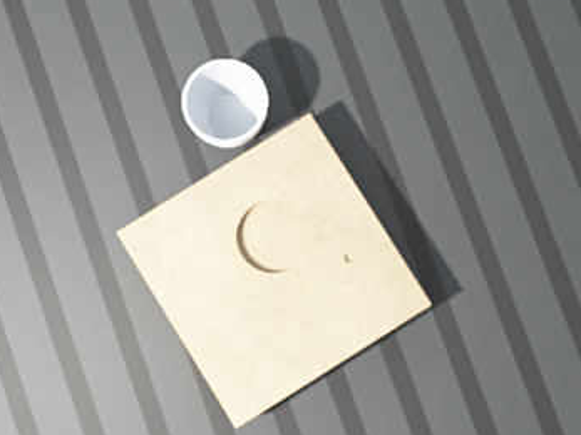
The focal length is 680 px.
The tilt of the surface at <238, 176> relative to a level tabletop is 0°.
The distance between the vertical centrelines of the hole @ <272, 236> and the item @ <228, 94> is 9.6cm.
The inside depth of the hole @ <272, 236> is 0.8cm.
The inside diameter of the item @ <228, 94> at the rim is 5.3cm.
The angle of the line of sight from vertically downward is 4°.
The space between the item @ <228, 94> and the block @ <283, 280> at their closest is 0.6cm.
